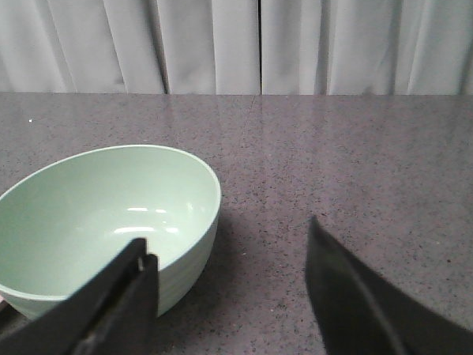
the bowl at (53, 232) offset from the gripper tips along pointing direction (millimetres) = 236
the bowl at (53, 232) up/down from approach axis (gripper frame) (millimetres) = 134 down
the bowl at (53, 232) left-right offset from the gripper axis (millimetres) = 171 left
